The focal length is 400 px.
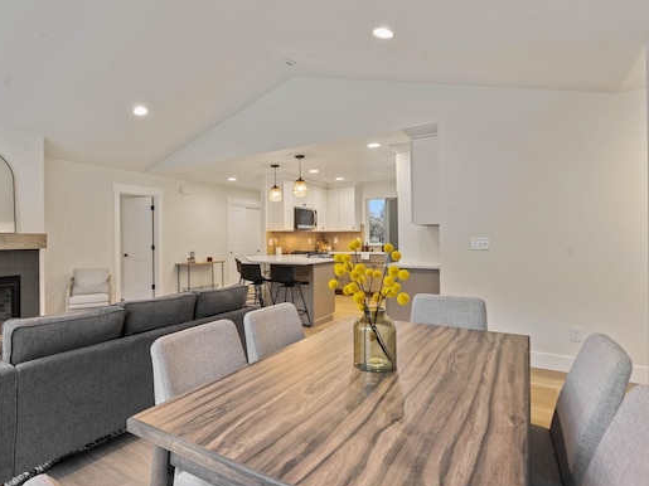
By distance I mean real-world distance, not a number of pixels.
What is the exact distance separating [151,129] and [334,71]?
266cm

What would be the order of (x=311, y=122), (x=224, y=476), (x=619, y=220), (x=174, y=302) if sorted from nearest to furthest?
1. (x=224, y=476)
2. (x=174, y=302)
3. (x=619, y=220)
4. (x=311, y=122)

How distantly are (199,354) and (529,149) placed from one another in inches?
133

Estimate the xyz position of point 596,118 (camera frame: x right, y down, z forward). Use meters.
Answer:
(2.22, -1.02, 3.44)

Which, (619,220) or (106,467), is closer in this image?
(106,467)

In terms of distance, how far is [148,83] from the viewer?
4248 millimetres

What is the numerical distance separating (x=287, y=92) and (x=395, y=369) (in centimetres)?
425

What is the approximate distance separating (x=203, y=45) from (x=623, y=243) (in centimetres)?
411

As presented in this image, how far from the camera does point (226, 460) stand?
33.3 inches

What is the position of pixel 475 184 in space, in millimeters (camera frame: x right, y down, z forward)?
(1408, -549, 3841)

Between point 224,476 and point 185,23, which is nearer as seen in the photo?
point 224,476

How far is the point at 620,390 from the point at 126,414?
2330 mm

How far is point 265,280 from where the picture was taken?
5461mm

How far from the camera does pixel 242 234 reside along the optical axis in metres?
8.67

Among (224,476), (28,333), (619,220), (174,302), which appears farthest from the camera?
(619,220)

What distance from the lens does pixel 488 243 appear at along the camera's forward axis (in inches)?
150

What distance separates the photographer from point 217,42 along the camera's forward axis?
374 cm

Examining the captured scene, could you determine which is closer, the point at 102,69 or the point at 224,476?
the point at 224,476

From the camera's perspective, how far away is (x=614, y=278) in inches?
136

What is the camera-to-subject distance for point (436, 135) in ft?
13.6

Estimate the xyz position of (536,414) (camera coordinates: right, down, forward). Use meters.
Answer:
(1.42, 1.16, 2.76)

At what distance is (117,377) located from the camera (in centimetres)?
216

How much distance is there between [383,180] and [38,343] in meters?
7.18
